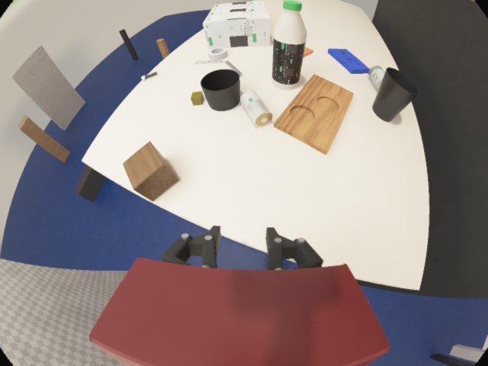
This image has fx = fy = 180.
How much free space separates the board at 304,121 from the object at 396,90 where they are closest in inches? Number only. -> 1.9
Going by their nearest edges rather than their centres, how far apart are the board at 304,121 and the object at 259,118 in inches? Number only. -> 0.3
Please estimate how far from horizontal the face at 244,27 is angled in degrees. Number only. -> 90
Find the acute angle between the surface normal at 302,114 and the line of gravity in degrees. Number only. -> 0
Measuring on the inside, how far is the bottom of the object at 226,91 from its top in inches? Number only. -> 1.9
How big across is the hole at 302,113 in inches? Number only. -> 1.8
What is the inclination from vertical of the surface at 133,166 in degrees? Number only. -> 90
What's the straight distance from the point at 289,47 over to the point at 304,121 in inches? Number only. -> 5.3
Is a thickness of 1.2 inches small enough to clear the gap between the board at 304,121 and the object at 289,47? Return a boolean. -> False
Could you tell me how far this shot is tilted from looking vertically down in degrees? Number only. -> 23
